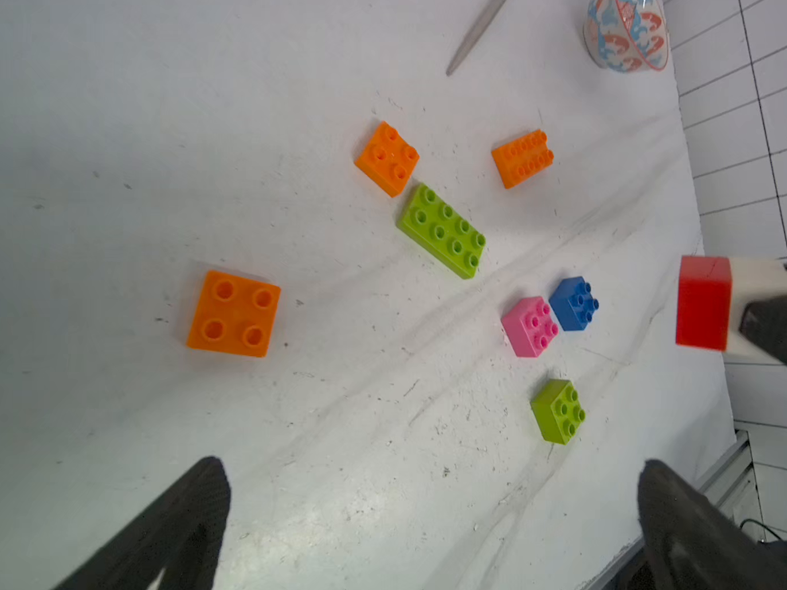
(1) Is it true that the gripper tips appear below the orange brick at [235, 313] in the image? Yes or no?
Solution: Yes.
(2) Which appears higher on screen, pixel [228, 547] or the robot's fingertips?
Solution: The robot's fingertips.
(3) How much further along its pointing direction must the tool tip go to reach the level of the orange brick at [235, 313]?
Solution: Approx. 0.079 m.
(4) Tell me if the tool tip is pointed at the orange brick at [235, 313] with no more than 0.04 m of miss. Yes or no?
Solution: no
